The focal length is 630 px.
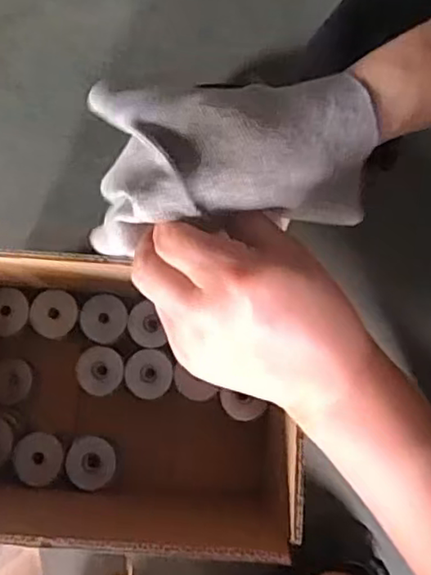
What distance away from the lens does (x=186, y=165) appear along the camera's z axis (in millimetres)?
274

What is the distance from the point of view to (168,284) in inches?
10.48

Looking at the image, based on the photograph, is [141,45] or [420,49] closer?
[420,49]

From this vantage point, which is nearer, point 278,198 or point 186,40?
point 278,198

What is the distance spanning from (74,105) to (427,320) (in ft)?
1.627

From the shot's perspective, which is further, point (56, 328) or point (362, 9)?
point (56, 328)

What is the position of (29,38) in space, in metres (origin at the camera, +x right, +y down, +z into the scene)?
(-0.236, -0.314, 0.756)

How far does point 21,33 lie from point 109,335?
0.411 m

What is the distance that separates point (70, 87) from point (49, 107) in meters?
0.037

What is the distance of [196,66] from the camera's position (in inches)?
29.43

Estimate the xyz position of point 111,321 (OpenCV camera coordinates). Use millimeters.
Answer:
(-107, 33, 648)

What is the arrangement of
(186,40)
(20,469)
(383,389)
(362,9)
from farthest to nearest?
1. (186,40)
2. (20,469)
3. (362,9)
4. (383,389)

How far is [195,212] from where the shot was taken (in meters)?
0.272

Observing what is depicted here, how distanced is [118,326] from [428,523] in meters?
0.424

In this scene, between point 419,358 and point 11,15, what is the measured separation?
2.132ft

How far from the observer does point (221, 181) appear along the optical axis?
27.0 cm

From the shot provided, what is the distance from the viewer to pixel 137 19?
764 millimetres

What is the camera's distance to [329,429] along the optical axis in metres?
0.280

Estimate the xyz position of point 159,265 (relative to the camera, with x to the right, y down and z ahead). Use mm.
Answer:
(-24, -10, 271)

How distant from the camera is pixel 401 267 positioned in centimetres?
75.2

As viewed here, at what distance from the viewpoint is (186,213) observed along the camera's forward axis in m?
0.272

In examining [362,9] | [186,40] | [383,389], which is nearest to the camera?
[383,389]

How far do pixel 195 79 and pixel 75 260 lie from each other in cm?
37.3
